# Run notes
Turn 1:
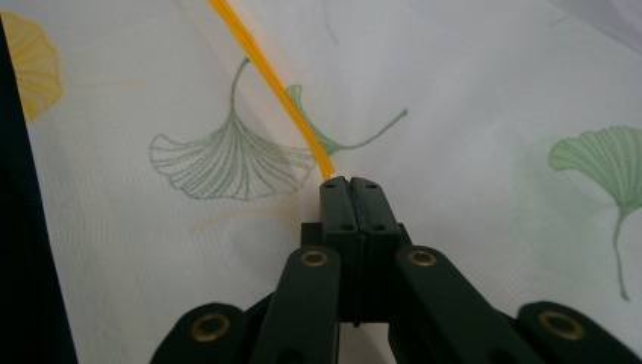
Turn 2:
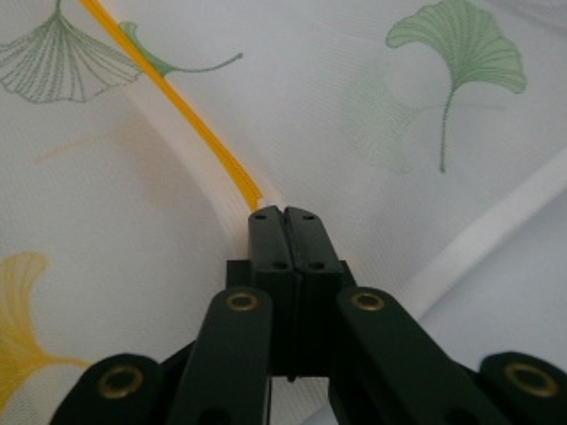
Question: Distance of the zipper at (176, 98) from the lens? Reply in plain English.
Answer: From the viewpoint of this photo, the zipper at (176, 98) is 161 millimetres away.

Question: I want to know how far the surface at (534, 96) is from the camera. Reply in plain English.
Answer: Along the camera's viewing axis, the surface at (534, 96) is 175 millimetres out.

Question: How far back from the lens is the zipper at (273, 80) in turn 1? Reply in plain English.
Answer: Looking through the camera, the zipper at (273, 80) in turn 1 is about 156 millimetres away.

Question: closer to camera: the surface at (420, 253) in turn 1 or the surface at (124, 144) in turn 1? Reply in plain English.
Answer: Out of the surface at (420, 253) in turn 1 and the surface at (124, 144) in turn 1, closest to the camera is the surface at (420, 253) in turn 1.

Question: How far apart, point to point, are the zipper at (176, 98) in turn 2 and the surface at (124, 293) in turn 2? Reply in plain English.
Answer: The actual distance between the zipper at (176, 98) in turn 2 and the surface at (124, 293) in turn 2 is close to 84 millimetres.

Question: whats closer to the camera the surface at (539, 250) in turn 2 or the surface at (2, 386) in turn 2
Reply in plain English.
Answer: Depth-wise, of the surface at (539, 250) in turn 2 and the surface at (2, 386) in turn 2, the nearer is the surface at (2, 386) in turn 2.

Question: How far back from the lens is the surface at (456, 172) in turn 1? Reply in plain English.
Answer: The range from the camera to the surface at (456, 172) in turn 1 is 140 millimetres.

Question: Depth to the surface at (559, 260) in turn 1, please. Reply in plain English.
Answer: Seen from the camera, the surface at (559, 260) in turn 1 lies at a depth of 130 millimetres.

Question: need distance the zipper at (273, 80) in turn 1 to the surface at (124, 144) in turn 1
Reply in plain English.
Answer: The distance separating the zipper at (273, 80) in turn 1 and the surface at (124, 144) in turn 1 is roughly 70 millimetres.

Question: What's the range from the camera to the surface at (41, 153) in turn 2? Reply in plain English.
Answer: The image puts the surface at (41, 153) in turn 2 at a depth of 143 millimetres.

